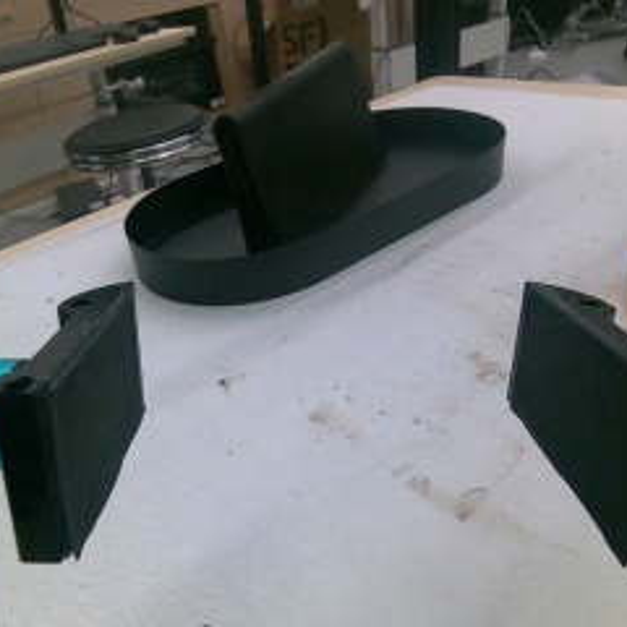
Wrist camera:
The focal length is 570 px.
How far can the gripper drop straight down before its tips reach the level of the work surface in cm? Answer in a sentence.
The drop is 9.8 cm.
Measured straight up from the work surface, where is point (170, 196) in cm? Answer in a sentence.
Its height is 2.2 cm.
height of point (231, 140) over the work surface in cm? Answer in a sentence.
Its height is 8.0 cm.
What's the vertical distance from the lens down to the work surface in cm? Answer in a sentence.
The camera is at 16.8 cm.
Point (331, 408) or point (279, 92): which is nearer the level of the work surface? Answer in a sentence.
It's point (331, 408).
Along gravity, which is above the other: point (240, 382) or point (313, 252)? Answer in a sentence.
Point (313, 252) is higher.
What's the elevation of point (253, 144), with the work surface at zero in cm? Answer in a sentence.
Its height is 7.4 cm.
